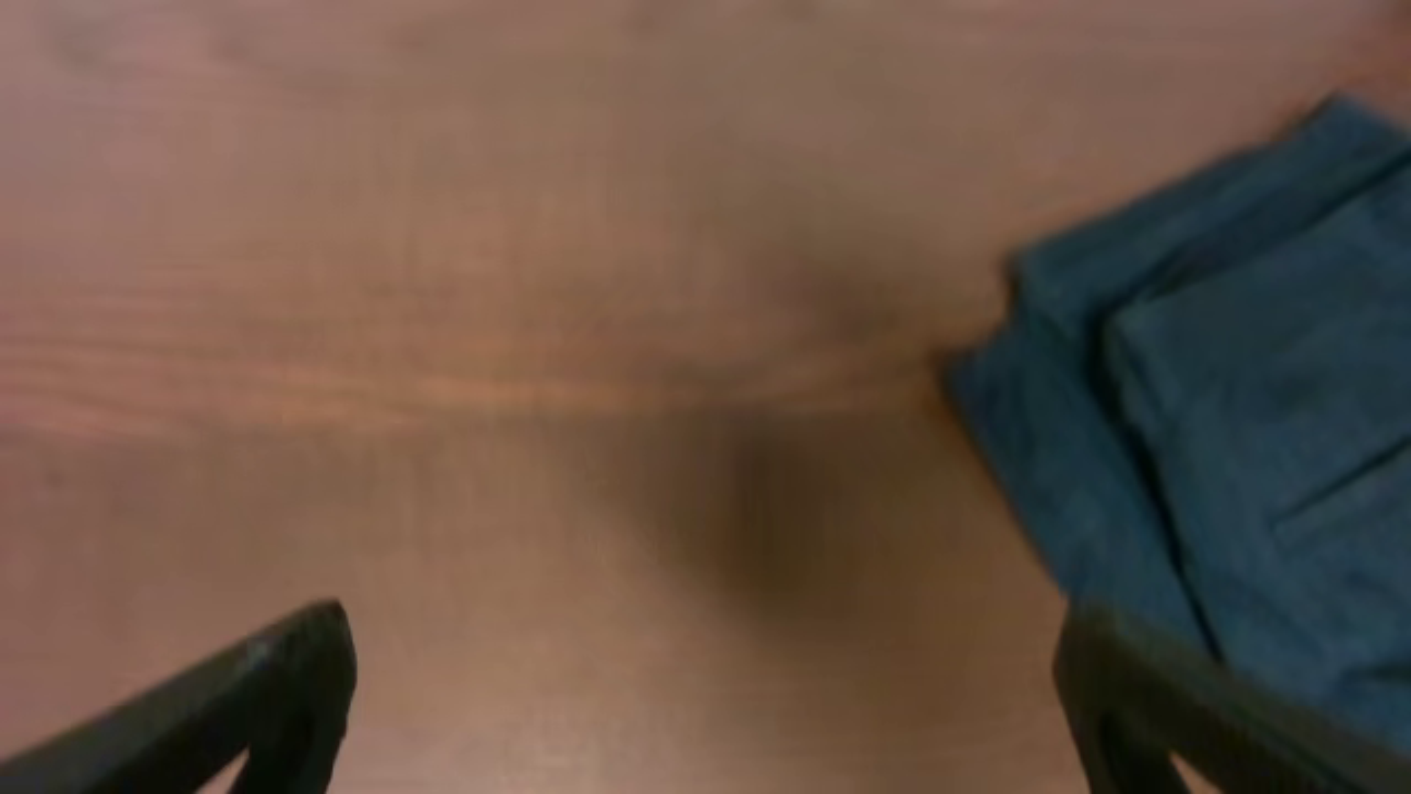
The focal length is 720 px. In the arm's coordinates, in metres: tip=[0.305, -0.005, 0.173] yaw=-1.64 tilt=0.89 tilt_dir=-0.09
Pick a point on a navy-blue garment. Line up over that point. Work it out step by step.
Navy-blue garment: pixel (1182, 393)
Spot straight below the gripper: (688, 717)
Error right in the image: about 0.199 m
Error up in the image: about 0.118 m
Image right, in the arm's axes = (cos(yaw), sin(yaw)) = (cos(-1.64), sin(-1.64)) = (-0.069, -0.998)
Image up, in the arm's axes = (-sin(yaw), cos(yaw)) = (0.998, -0.069)
Move = error right * image right + error up * image up = 0.199 * (-0.069, -0.998) + 0.118 * (0.998, -0.069) = (0.104, -0.207) m
New position = tip + move = (0.305, -0.005) + (0.104, -0.207) = (0.409, -0.212) m
Length of the move = sqrt(0.104^2 + (-0.207)^2) = 0.232 m
Lined up before moving (within 0.02 m)? 0.232 >= 0.02, so no
